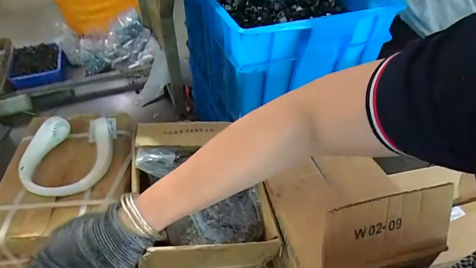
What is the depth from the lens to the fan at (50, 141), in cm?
62.1
